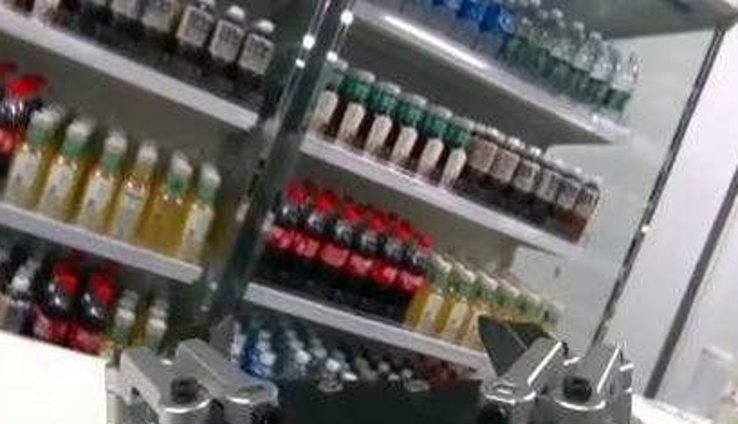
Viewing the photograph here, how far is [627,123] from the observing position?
1840 mm

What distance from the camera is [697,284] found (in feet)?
8.742

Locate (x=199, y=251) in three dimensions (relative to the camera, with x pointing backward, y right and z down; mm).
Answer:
(-1286, -374, 86)

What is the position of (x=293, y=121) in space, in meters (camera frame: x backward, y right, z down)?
(-1.221, -0.159, -0.187)

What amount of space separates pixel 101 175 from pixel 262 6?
1.973ft

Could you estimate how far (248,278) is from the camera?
1242 mm

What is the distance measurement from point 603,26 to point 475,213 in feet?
2.667

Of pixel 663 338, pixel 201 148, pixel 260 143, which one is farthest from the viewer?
pixel 663 338

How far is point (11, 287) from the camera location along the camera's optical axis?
3.801 ft

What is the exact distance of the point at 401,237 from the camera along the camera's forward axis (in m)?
1.486

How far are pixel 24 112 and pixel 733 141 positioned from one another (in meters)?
2.723

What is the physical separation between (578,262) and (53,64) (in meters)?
1.474

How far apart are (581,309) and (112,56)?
4.332ft

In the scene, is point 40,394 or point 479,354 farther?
point 479,354

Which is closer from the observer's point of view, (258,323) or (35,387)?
(35,387)

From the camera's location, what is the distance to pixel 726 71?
8.510ft

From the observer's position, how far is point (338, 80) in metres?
1.389

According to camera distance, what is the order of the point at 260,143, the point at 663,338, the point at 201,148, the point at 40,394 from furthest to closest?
the point at 663,338, the point at 201,148, the point at 260,143, the point at 40,394

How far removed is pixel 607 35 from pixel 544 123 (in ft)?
1.342

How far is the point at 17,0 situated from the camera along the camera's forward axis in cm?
111.7

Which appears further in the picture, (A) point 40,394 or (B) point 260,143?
(B) point 260,143

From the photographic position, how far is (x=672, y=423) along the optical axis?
142.3cm

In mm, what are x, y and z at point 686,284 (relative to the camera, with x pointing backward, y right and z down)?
(-2669, 1356, 306)
